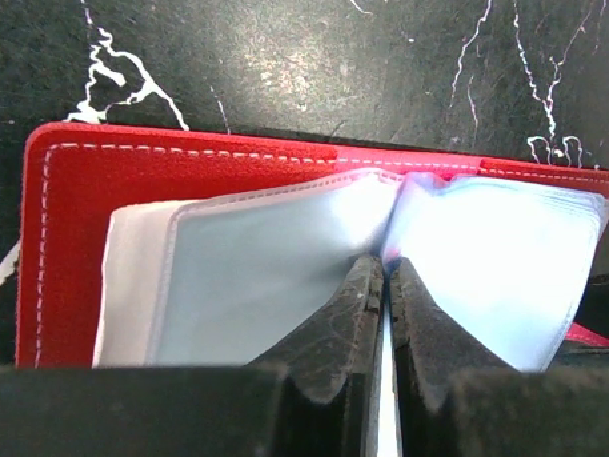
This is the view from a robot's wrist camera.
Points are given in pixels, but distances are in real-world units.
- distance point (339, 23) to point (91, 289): 2.9 inches
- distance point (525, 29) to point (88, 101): 3.9 inches
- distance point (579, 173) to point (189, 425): 6.1 inches
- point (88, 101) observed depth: 4.3 inches
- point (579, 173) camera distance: 6.3 inches
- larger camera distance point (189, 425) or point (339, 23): point (339, 23)
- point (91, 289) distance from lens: 4.9 inches
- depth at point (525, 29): 5.2 inches
